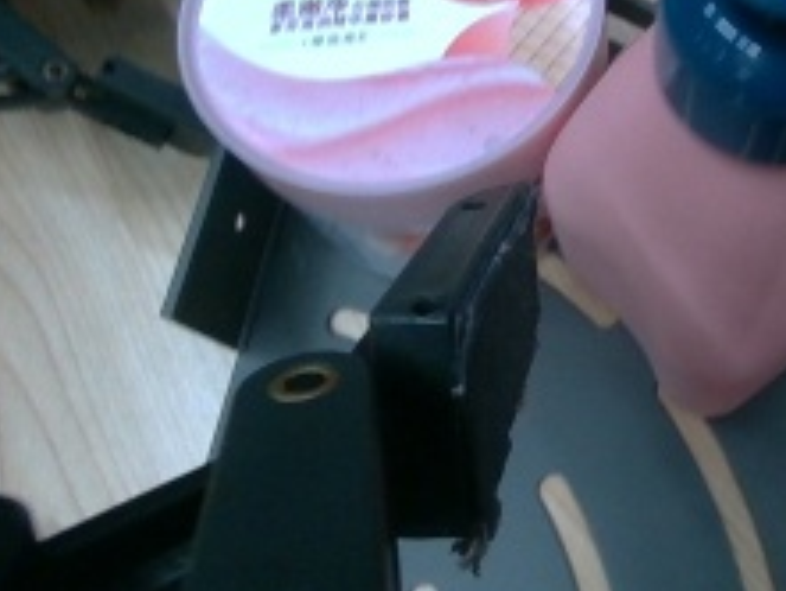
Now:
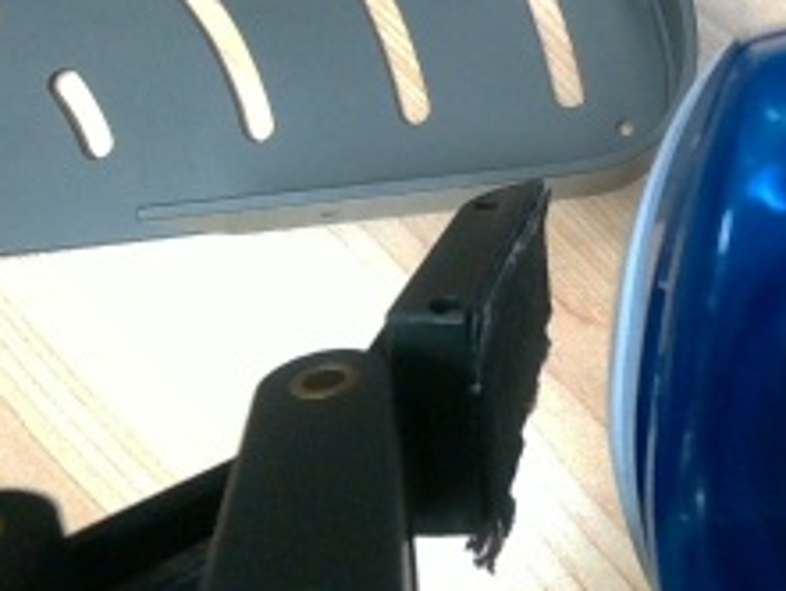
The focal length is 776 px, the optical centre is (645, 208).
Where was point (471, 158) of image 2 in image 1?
out of view
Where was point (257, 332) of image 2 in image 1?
out of view
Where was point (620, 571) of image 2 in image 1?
out of view
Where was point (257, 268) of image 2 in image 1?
out of view
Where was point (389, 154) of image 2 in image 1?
out of view
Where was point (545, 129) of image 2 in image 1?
out of view
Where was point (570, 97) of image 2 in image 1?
out of view
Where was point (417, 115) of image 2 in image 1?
out of view
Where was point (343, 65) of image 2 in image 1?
out of view
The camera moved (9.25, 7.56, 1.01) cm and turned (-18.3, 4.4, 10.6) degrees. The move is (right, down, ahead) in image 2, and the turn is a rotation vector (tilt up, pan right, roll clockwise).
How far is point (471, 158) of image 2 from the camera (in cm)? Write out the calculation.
Match in image 1: out of view, so can't triangulate
Depth by eye ≈ 20.2 cm
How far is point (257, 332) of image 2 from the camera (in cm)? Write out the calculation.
Match in image 1: out of view, so can't triangulate
Depth by eye ≈ 19.7 cm
